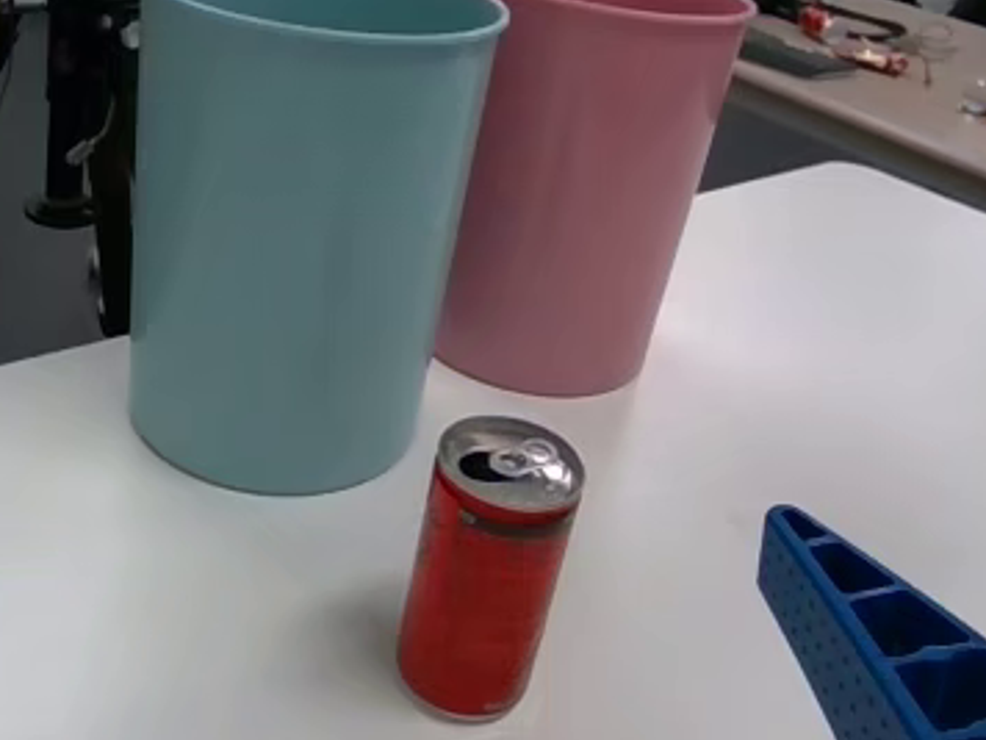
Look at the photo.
Seen from the camera, the can at pixel (494, 572) lies at a depth of thirty-seven centimetres.
The real-world length of the can at pixel (494, 572) comes to approximately eleven centimetres.
Side to side, the width of the can at pixel (494, 572) is about five centimetres.
